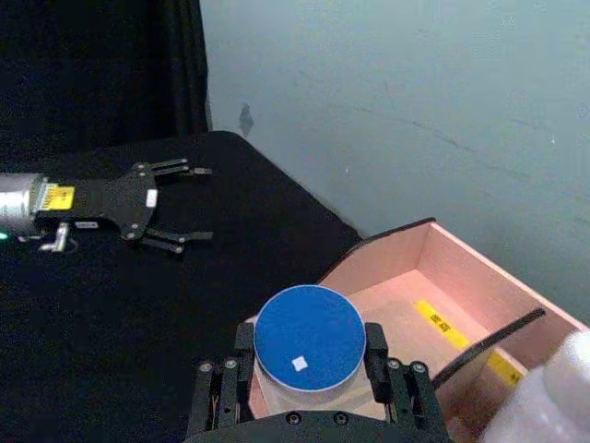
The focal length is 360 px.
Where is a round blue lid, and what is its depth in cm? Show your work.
Location: (310, 336)
Endpoints: (253, 338), (365, 338)
Size in pixels = 365 - 253 = 112 px
True size ≈ 4.6 cm
Depth = focal length * true size / size in pixels = 360 * 4.6 / 112 = 14.8 cm
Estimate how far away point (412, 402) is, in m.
0.12
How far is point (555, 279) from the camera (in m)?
0.32
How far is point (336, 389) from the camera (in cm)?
14.0
